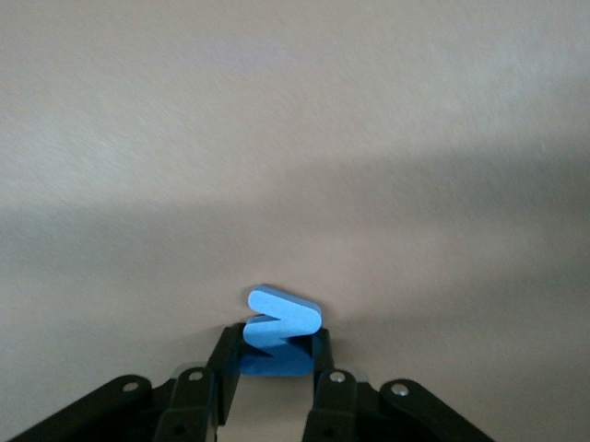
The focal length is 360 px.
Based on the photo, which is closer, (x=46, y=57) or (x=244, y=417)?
(x=46, y=57)

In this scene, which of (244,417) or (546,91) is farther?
(244,417)

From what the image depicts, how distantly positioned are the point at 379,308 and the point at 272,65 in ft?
0.366

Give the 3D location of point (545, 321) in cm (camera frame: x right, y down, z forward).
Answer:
(10.9, 4.3, 15.6)

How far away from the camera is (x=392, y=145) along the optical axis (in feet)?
0.480

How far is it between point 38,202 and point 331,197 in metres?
0.126

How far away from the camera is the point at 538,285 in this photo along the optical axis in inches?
6.06

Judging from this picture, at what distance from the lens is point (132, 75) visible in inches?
5.68

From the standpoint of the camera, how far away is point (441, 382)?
161 mm

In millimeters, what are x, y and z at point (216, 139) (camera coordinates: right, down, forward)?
(-34, -35, 147)

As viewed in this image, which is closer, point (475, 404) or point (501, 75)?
point (501, 75)

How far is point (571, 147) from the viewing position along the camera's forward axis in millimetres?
145

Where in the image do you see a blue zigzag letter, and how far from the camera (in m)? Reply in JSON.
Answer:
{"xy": [279, 331], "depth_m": 0.150}

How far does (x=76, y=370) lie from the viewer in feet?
0.537

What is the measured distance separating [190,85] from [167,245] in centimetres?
6.8

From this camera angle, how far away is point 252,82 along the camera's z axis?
0.144 metres

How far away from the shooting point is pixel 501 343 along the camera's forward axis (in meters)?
0.158

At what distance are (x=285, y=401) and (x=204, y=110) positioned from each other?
0.134 metres
